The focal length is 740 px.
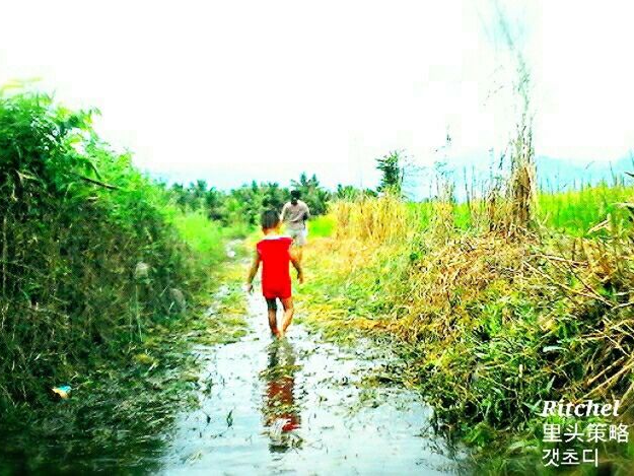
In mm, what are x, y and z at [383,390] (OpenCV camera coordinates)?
(525, 1192, 5833)

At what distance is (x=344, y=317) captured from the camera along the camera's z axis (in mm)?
9165

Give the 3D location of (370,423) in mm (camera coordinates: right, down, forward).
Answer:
(364, 1256, 5036)

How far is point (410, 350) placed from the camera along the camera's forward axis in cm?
693

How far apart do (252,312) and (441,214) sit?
11.1 ft

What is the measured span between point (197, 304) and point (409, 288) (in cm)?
406

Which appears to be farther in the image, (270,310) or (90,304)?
(270,310)

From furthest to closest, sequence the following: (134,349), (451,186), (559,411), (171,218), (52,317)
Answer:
(171,218), (451,186), (134,349), (52,317), (559,411)

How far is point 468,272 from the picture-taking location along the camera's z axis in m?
6.89

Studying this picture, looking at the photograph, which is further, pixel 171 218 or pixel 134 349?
pixel 171 218

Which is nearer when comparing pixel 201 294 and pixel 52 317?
pixel 52 317

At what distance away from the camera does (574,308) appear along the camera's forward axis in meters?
4.71

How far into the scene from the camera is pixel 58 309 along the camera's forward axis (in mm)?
5961

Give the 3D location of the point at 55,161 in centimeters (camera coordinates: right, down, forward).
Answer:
(-212, -62, 603)

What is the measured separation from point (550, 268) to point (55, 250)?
3809 millimetres

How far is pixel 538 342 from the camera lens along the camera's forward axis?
4761 mm

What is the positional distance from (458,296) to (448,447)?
8.17ft

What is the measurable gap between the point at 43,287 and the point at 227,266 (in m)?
14.0

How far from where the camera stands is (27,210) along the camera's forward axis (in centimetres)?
569

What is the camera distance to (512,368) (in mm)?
4678

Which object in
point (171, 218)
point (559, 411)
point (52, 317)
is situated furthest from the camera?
point (171, 218)

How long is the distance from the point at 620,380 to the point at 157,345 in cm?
494

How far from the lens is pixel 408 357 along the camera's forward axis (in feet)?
22.3
